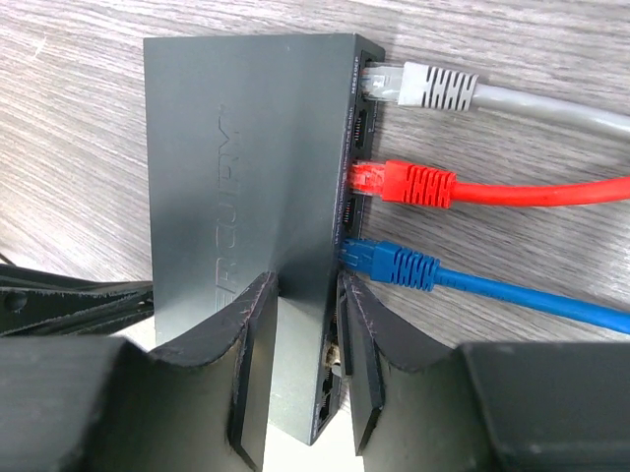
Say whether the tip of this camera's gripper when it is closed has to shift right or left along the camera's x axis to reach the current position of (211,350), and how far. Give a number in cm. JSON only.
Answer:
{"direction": "left", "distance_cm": 1.7}

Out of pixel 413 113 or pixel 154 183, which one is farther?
pixel 154 183

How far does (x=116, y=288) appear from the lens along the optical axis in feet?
0.649

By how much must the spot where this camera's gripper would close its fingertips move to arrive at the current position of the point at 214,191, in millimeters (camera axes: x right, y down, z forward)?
(-39, -36, 8)

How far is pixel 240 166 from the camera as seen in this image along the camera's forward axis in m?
0.148

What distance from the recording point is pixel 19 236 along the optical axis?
1.054 feet

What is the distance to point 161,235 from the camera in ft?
0.594

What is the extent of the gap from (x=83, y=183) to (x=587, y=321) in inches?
11.06

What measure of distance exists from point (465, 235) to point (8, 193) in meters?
0.356

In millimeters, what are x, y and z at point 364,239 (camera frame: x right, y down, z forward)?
(18, 1, 144)

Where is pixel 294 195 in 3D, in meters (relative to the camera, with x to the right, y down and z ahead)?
(-0.008, -0.014, 0.138)

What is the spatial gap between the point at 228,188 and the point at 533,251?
0.112 meters

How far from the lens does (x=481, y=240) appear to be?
0.133 metres

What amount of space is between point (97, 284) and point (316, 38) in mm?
167

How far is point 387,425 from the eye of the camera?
6.1 cm

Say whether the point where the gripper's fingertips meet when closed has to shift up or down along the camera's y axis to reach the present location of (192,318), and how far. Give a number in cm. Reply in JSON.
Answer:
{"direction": "down", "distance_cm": 2.1}

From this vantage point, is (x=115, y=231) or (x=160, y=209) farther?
(x=115, y=231)

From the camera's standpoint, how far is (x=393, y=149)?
142 millimetres

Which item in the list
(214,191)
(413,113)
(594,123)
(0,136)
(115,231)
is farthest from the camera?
(0,136)

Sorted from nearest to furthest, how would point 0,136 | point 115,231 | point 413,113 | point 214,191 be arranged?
1. point 413,113
2. point 214,191
3. point 115,231
4. point 0,136

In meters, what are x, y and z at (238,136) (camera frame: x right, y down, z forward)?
(-0.029, -0.037, 0.145)

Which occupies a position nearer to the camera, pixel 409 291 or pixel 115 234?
pixel 409 291

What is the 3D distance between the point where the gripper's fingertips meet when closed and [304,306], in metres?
0.009

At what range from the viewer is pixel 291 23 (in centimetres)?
15.2

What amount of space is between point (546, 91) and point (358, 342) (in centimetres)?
9.4

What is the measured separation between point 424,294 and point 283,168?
0.234ft

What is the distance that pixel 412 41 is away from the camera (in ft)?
0.427
